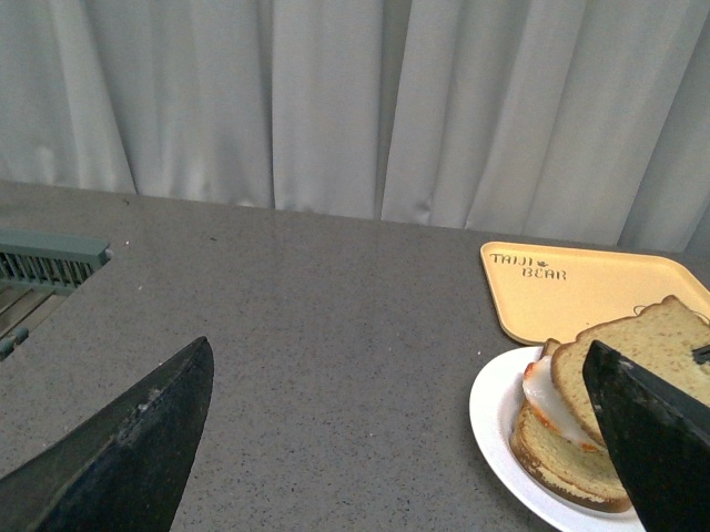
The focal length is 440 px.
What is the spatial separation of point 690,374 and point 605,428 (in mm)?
292

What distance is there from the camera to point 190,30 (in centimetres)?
62.8

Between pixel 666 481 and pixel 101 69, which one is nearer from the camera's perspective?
pixel 666 481

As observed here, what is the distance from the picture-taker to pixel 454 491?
35.6 centimetres

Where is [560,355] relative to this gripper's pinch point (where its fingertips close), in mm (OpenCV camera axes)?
(162, 51, 266)

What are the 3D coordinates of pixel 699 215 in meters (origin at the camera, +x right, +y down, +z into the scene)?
(0.543, -0.090, 0.690)

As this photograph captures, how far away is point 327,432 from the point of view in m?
0.396

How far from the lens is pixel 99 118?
711 millimetres

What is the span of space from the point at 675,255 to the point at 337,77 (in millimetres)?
606

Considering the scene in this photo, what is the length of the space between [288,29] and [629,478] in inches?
25.76

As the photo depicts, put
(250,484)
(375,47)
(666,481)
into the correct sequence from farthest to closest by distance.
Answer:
1. (375,47)
2. (250,484)
3. (666,481)

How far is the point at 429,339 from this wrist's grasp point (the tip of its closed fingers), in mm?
418

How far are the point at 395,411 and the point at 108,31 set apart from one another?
67.2cm

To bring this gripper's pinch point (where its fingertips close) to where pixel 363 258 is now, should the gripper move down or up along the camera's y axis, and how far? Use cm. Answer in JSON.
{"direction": "up", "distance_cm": 3.9}

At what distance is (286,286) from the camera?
58.2cm

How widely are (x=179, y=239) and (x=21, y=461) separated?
371mm

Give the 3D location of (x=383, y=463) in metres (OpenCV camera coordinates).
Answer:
(0.024, 0.162, 0.374)

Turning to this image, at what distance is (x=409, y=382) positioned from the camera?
0.451 m

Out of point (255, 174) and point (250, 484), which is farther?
point (255, 174)

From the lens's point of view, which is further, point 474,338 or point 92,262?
point 92,262

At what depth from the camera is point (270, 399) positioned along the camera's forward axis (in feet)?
1.391

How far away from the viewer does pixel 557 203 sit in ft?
2.287

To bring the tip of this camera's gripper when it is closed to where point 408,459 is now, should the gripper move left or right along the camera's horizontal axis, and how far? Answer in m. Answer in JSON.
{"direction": "right", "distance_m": 0.036}

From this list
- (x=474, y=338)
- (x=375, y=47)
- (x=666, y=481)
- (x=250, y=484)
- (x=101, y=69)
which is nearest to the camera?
(x=666, y=481)

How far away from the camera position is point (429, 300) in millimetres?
570

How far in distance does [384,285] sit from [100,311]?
352 mm

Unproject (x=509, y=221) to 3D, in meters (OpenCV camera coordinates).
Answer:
(0.251, -0.084, 0.716)
